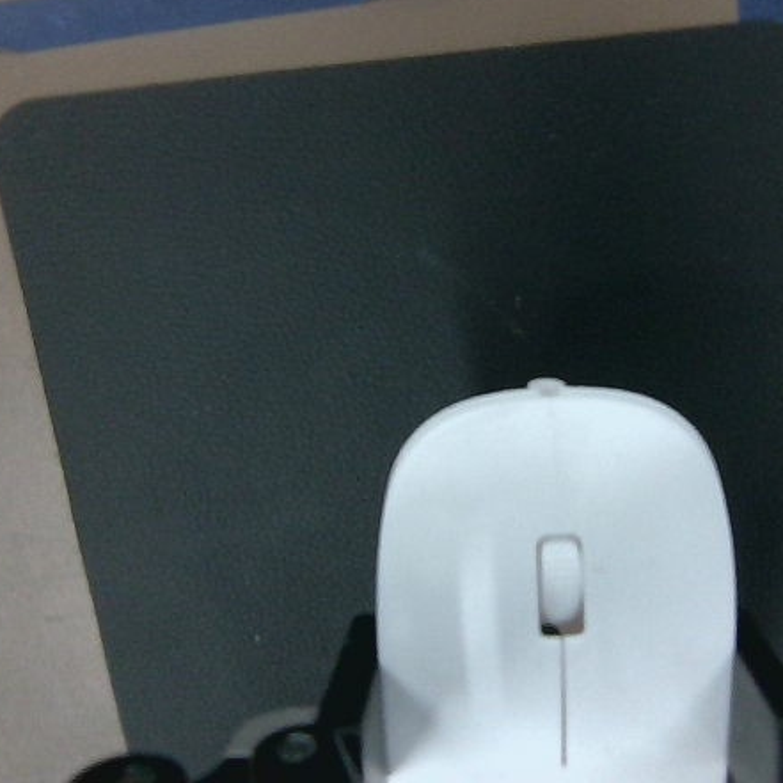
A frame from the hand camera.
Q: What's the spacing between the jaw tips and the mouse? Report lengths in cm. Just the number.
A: 3.2
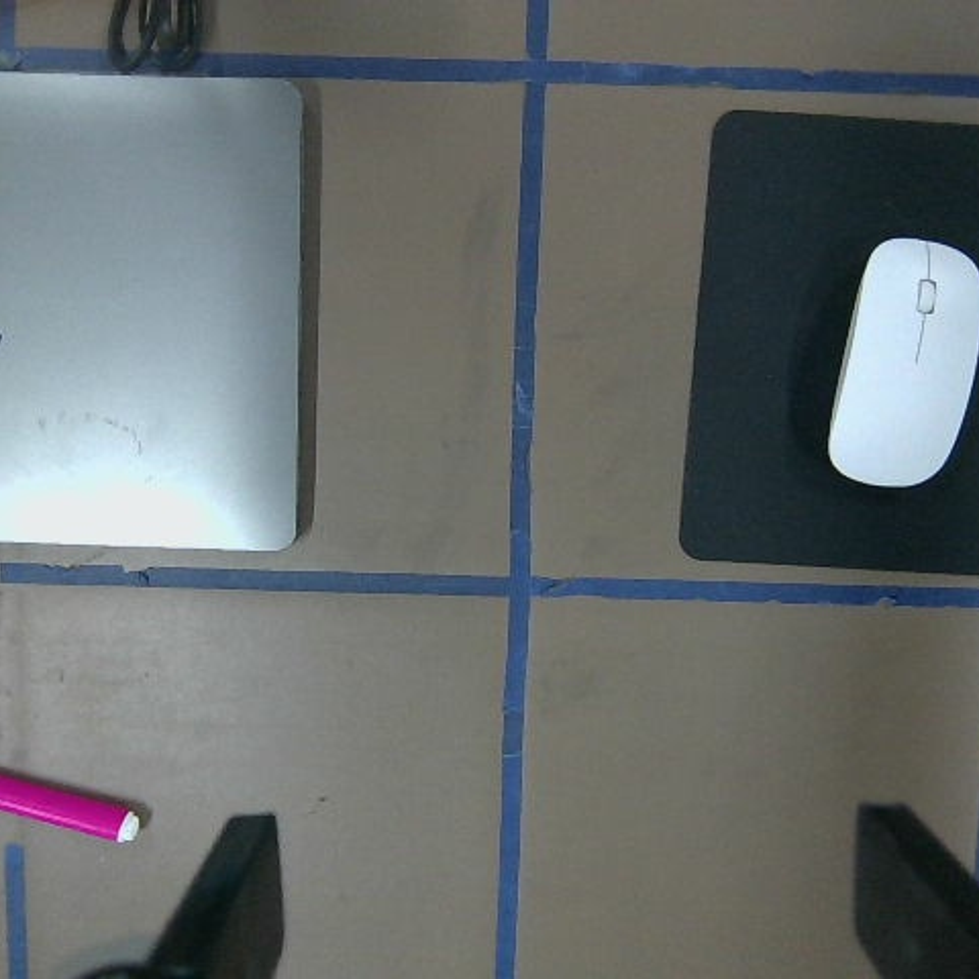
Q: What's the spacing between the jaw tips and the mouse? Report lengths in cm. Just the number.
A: 34.5
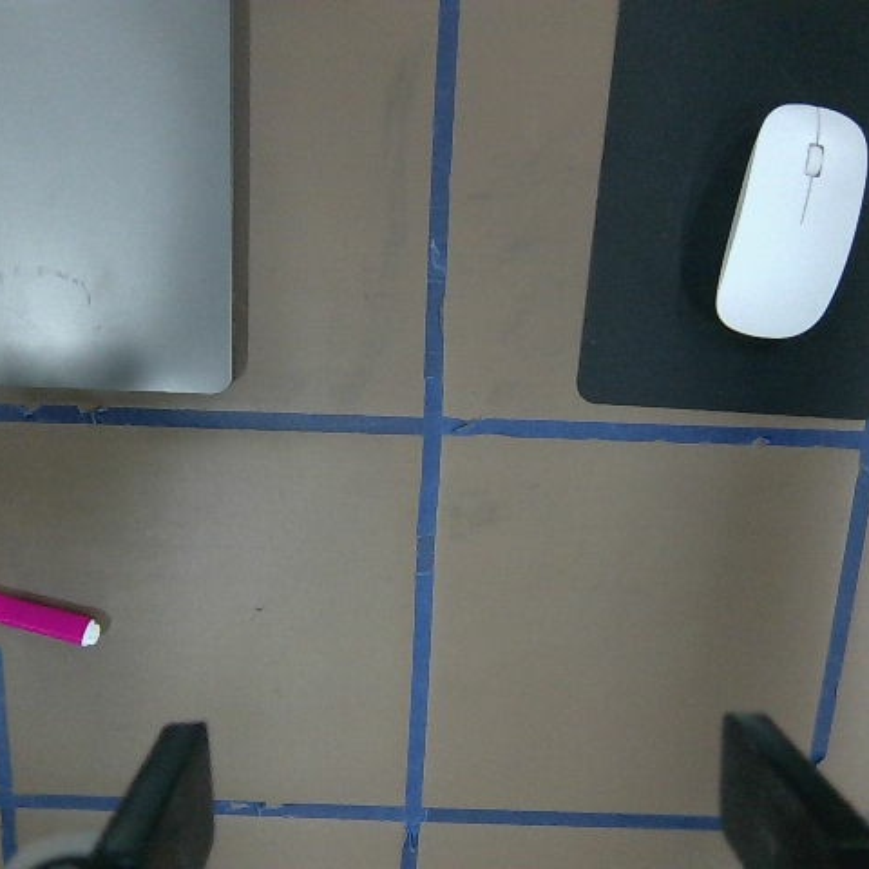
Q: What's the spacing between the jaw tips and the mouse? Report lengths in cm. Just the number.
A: 34.9
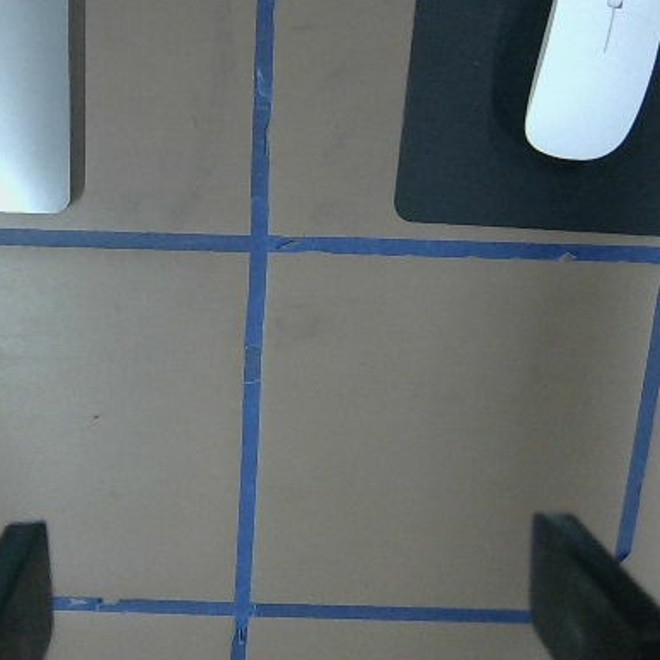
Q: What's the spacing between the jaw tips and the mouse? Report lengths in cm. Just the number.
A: 34.8
